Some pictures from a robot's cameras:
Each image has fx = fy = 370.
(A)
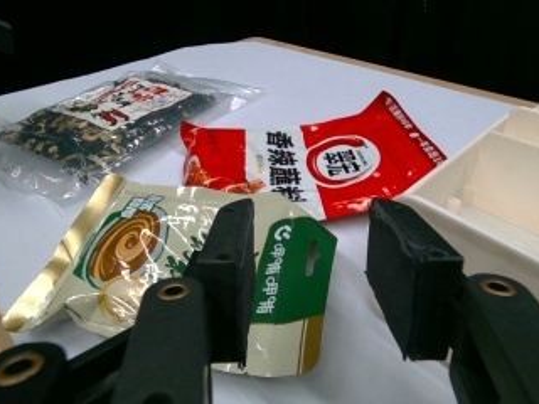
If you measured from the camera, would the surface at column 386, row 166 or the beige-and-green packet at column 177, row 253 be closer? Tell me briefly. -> The beige-and-green packet at column 177, row 253, I think.
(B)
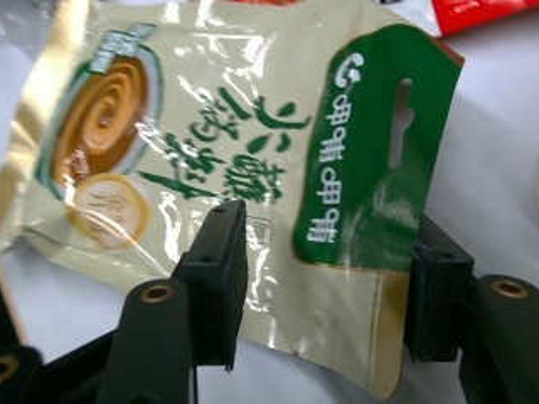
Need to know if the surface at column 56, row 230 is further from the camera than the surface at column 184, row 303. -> Yes
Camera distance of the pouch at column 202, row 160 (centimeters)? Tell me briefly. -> Roughly 13.7 cm.
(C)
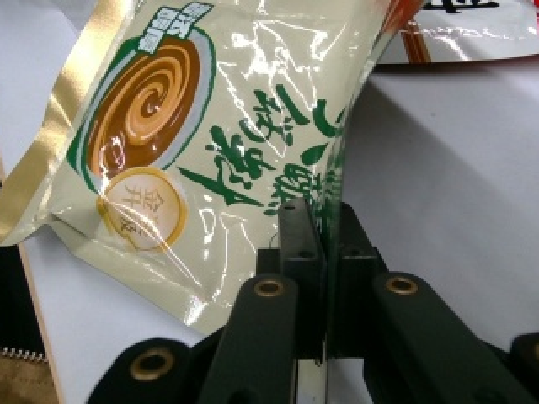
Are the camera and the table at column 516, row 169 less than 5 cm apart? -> No
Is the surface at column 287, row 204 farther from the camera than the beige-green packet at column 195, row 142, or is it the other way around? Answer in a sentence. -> The beige-green packet at column 195, row 142 is the more distant one.
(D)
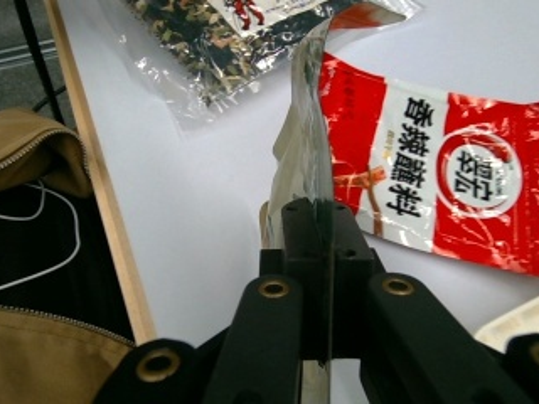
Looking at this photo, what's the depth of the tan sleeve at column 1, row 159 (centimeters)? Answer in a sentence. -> The depth is 24.7 cm.
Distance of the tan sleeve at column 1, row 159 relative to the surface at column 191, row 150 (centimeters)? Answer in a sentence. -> It comes to 12.5 cm.
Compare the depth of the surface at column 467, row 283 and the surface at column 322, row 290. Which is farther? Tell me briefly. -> The surface at column 467, row 283, I'd say.
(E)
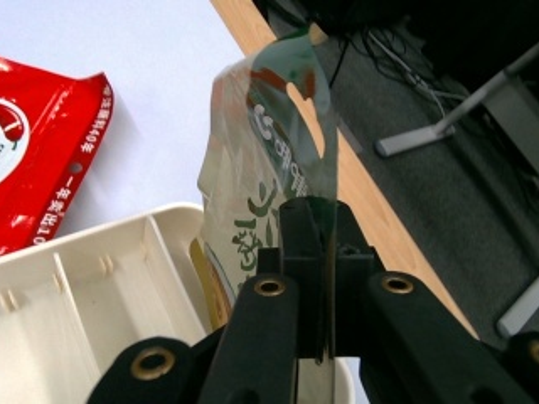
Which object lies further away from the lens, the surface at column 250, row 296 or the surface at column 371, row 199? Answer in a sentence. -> I think the surface at column 371, row 199.
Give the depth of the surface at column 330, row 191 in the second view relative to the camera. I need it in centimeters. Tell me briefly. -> Looks like 10.2 cm.
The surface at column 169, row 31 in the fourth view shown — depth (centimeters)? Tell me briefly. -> Close to 32.0 cm.
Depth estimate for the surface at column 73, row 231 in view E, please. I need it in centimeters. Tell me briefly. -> Roughly 23.7 cm from the viewpoint.
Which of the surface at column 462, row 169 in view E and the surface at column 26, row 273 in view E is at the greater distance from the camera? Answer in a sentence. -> The surface at column 462, row 169 in view E is farther.
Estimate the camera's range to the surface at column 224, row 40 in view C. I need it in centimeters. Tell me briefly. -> Around 13.4 cm.
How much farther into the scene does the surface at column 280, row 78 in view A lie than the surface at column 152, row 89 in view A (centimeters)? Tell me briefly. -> Estimated 6.8 cm.
